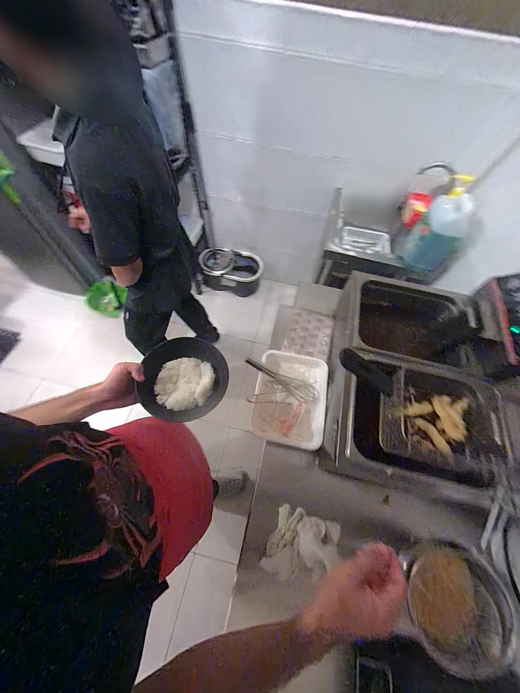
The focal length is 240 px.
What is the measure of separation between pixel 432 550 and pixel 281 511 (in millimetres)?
325

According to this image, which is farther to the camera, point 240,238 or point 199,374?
point 240,238

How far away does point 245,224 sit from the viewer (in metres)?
1.82

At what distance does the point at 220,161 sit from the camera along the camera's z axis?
1.53 meters

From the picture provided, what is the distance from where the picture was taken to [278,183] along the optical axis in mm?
1559

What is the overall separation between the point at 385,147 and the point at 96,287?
2.15 meters

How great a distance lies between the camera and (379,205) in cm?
145.3

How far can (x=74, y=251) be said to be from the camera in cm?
167.6

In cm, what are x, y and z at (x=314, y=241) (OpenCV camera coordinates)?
(40.7, -78.2, 180.3)

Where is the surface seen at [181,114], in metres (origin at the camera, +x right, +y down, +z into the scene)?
(-0.379, -1.120, 1.164)

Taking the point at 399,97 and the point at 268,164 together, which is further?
the point at 268,164

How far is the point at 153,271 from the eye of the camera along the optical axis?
1.31 meters

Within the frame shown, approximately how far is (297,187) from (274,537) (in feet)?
5.91

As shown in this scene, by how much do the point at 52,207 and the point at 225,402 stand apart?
1584mm

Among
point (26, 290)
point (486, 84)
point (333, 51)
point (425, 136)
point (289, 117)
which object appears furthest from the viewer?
point (26, 290)

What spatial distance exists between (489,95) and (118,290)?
2264mm

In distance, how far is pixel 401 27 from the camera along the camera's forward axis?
730 millimetres

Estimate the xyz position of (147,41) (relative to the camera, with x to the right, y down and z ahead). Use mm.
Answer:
(-428, -1162, 920)

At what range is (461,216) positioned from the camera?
82.1 cm

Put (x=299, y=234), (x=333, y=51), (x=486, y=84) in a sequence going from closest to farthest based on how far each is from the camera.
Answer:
(x=486, y=84) < (x=333, y=51) < (x=299, y=234)

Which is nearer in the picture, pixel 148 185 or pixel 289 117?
pixel 148 185

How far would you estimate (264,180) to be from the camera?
1.57 meters

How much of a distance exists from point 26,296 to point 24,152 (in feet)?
3.98
